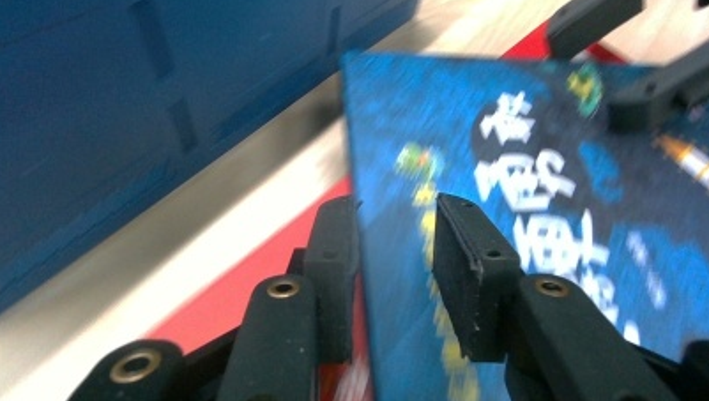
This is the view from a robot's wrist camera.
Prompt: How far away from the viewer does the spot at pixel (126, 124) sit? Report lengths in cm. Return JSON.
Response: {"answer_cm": 12.1}

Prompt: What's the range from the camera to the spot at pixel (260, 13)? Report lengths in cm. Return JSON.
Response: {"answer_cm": 13.6}

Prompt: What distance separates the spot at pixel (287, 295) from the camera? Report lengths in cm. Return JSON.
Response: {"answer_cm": 6.7}

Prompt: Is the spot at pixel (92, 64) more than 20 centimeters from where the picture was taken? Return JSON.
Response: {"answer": false}

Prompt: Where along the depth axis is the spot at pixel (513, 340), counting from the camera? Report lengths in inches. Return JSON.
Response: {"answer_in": 2.7}

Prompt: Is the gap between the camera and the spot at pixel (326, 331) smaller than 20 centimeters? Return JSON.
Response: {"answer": true}

